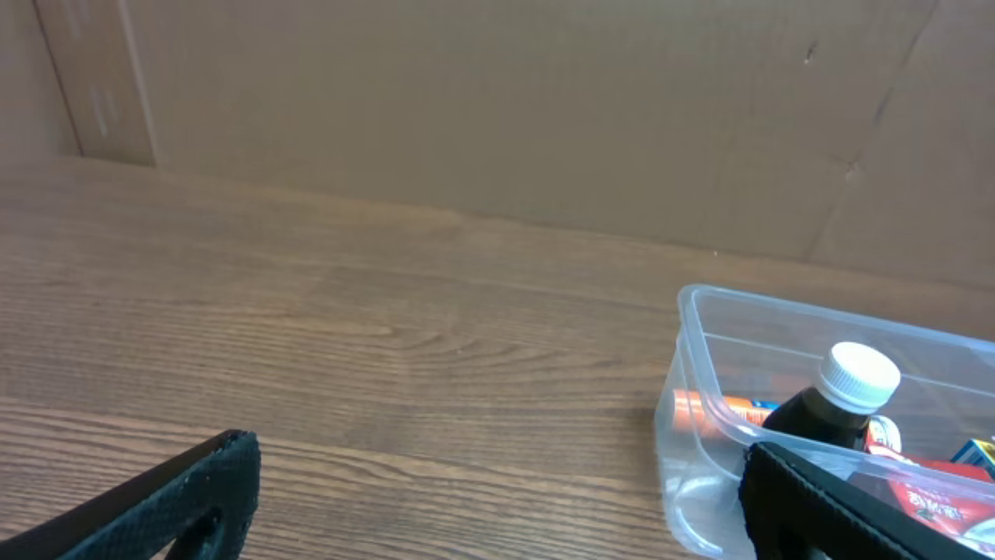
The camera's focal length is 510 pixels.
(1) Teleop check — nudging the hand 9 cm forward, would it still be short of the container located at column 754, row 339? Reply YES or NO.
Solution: YES.
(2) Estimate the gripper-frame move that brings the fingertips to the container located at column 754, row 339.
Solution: 16 cm right; 10 cm down; 20 cm forward.
